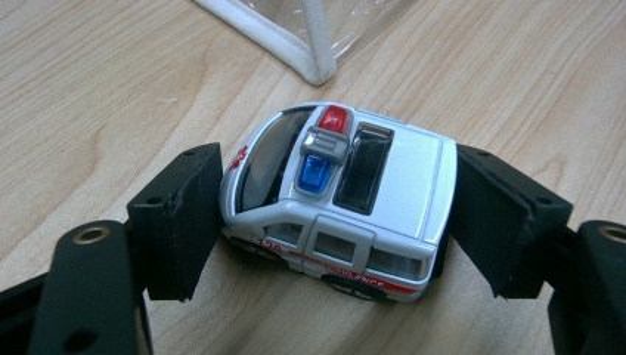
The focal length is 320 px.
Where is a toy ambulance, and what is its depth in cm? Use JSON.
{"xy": [340, 200], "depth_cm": 7.7}
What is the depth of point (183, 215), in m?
0.070
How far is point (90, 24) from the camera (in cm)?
14.0
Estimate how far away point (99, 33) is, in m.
0.138
